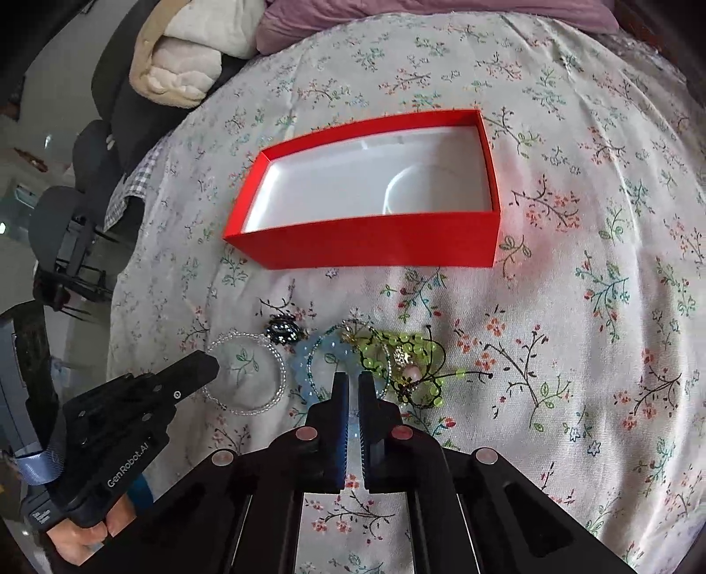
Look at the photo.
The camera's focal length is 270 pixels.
Hey, which is nearer the camera, the spot at (318,508) or the spot at (264,174)? The spot at (318,508)
How far into the scene is the spot at (149,203), counting from the camera, in centimetres? No need to be exact. ~49 centimeters
How far does the camera sit from the spot at (304,224), in centimetres? No need to be exact. ~15 centimeters
Which one's nearer, the spot at (139,409) or the spot at (374,416)? The spot at (374,416)
What's the depth to the spot at (493,307), in centimetres? No need to be exact. ~14 centimeters
Can you measure the spot at (304,224) to the spot at (493,307), in centimetres? No need to be exact. ~12 centimeters
